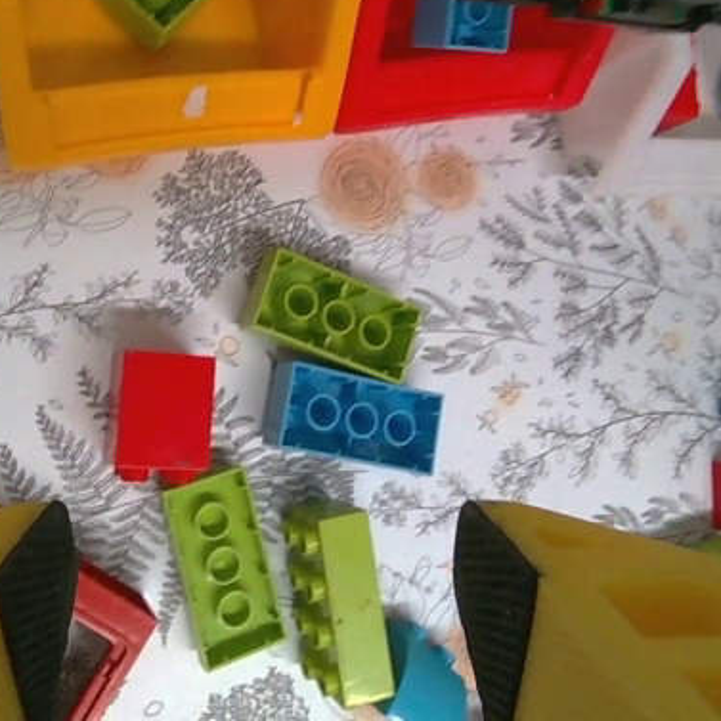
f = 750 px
Operator: Turn the picture a quarter turn counterclockwise: would the blue oblong brick at (352, 415) be above or below the red brick at (165, 415)?
Robot: above
Operator: To carry the red brick at (165, 415) over to the lime oblong brick at (331, 316), should the arm head toward the right side of the frame?
Robot: yes
Operator: If the centre marker had to be moved to sit on the white bin at (649, 129), should the marker go right or left?
Robot: right
Operator: Which side of the white bin at (649, 129) would you tap to send it away from the middle of the picture, right or left?
Robot: left
